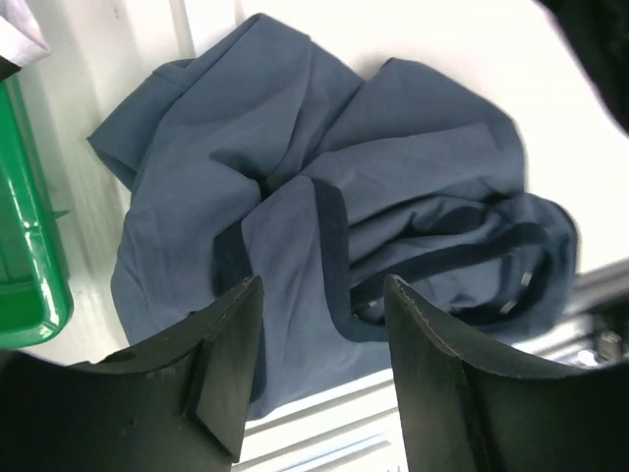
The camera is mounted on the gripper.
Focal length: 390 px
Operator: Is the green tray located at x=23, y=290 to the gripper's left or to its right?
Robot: left
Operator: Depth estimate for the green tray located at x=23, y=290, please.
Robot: 0.245 m
